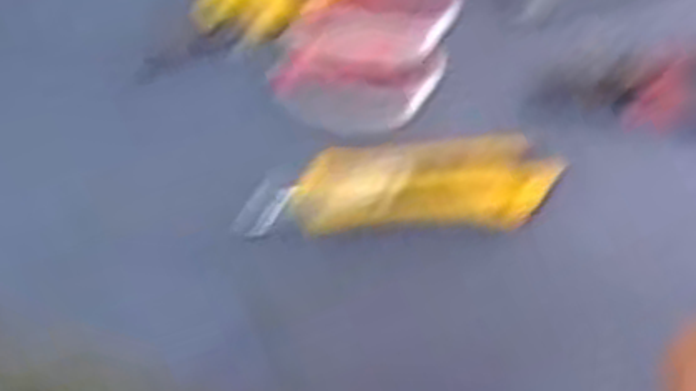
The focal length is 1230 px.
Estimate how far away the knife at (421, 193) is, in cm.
69.1
